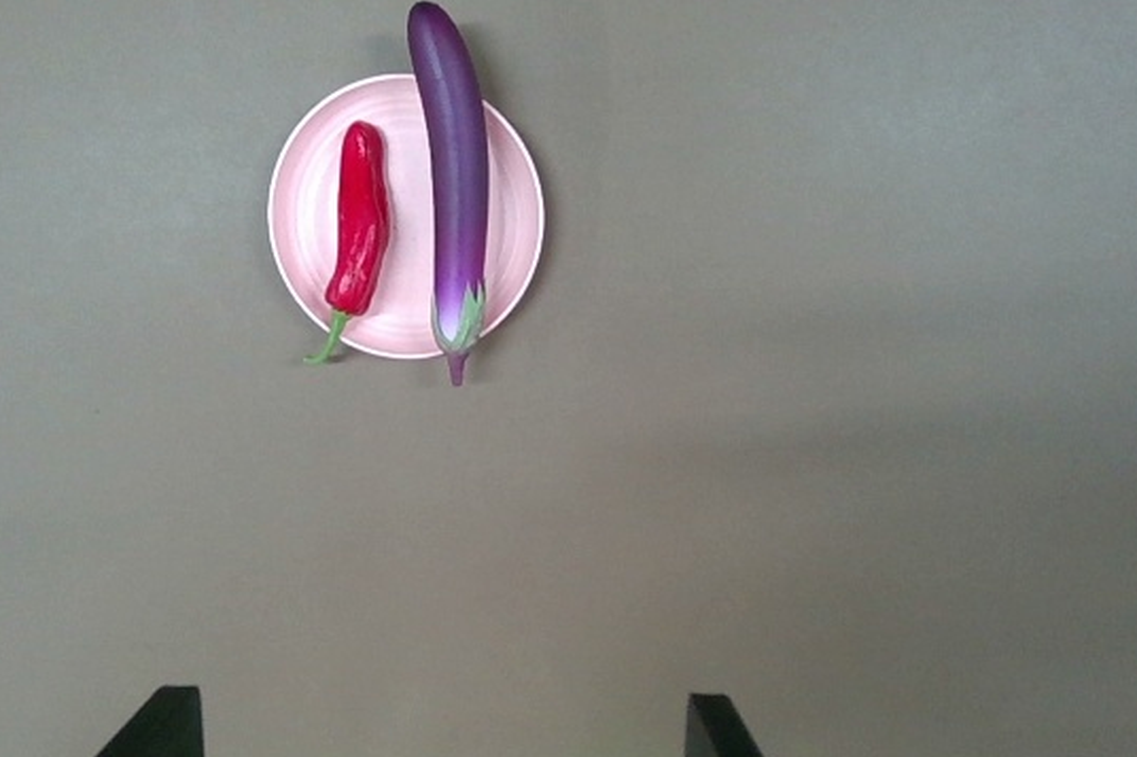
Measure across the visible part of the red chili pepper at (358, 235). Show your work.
True size ≈ 14.3 cm
Opposite edges: (342, 330), (376, 129)
Size in pixels = √((376 - 342)² + (330 - 129)²) = 204 px
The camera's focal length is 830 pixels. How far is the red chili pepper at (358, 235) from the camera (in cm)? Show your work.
Distance = focal length × true size / size in pixels = 830 × 14.3 / 204 = 58.2 cm
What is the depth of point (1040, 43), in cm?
56.8
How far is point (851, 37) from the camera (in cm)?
57.1
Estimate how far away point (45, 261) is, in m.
0.628
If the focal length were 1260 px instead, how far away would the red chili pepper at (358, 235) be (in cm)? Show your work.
Distance = focal length × true size / size in pixels = 1260 × 14.3 / 204 = 88.3 cm
